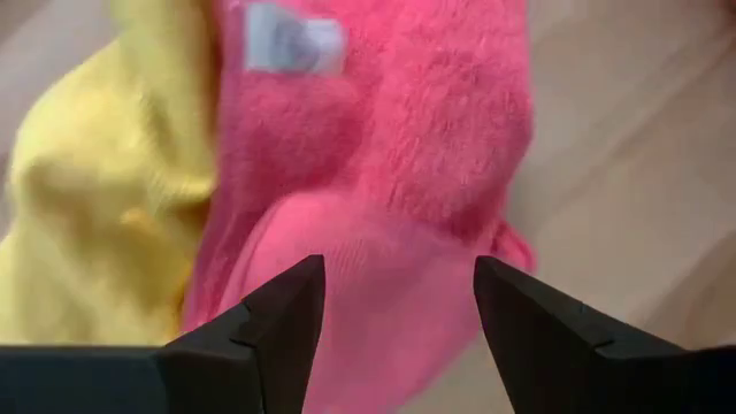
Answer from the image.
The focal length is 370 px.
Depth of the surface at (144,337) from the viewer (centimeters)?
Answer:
13.2 cm from the camera.
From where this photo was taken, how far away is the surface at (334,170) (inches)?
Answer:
That's 5.0 in.
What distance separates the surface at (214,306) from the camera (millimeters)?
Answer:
That's 124 mm.
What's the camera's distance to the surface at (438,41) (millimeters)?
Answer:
It's roughly 122 mm from the lens.
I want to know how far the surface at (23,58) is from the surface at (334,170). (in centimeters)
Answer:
15.0 cm
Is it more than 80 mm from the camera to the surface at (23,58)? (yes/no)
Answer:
Yes.
